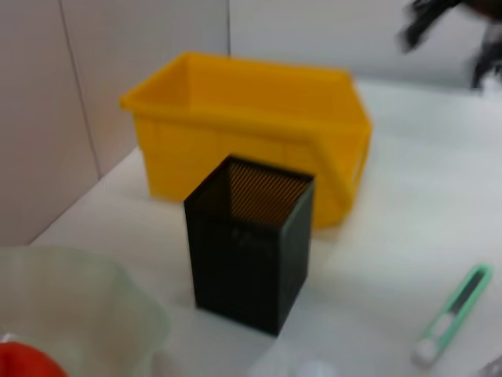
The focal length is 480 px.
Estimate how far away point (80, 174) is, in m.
0.50
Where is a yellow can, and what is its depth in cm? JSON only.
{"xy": [243, 118], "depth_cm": 40.0}
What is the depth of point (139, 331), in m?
0.33
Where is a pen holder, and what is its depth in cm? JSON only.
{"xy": [251, 243], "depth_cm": 31.3}
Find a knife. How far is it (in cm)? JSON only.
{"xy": [456, 314], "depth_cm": 36.7}
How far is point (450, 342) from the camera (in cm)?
35.7
